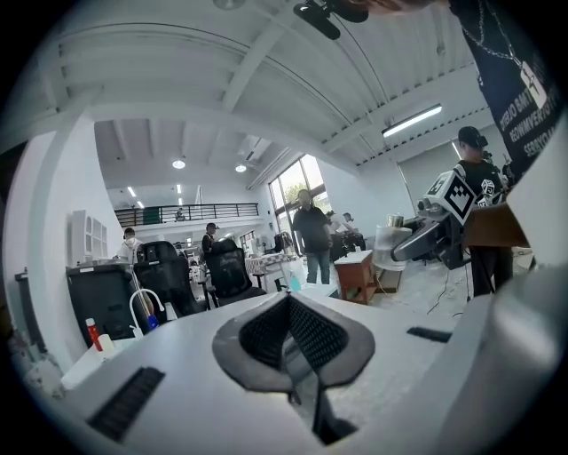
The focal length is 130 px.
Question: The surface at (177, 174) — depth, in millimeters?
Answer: Roughly 5493 mm.

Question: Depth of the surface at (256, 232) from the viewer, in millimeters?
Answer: The camera is 8009 mm from the surface at (256, 232).

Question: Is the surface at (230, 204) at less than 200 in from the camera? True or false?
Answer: false

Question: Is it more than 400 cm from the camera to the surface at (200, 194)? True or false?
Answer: true

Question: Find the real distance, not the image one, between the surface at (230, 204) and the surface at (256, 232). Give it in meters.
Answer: Roughly 2.258 m.

